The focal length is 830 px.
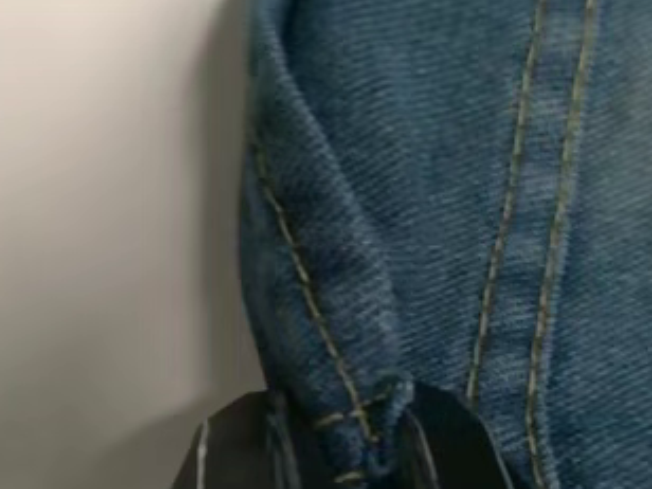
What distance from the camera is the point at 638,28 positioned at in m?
0.12

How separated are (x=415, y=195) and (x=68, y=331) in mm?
49

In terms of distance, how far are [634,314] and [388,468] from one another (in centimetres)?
4.8

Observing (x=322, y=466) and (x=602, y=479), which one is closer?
(x=322, y=466)

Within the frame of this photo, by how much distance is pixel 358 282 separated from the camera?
87mm

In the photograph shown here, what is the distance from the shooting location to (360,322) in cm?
8.5

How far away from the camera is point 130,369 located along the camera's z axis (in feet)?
0.35

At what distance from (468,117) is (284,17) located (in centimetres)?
2.7

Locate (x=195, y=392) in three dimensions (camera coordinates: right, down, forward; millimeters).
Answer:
(-17, 19, 107)

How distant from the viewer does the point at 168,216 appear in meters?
0.11

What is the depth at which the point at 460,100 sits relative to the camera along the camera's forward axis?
113mm

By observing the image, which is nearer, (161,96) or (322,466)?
(322,466)

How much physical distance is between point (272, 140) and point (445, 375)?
0.03m

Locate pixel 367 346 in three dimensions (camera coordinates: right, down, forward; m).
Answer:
(0.004, 0.010, 0.084)

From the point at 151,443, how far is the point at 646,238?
71mm

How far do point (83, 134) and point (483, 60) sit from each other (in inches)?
2.18

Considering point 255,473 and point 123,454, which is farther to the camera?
point 123,454

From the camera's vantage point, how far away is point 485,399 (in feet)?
0.32

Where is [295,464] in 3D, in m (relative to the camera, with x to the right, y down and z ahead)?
(-0.003, 0.019, 0.071)

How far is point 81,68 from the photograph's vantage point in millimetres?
119

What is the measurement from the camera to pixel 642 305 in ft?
0.36
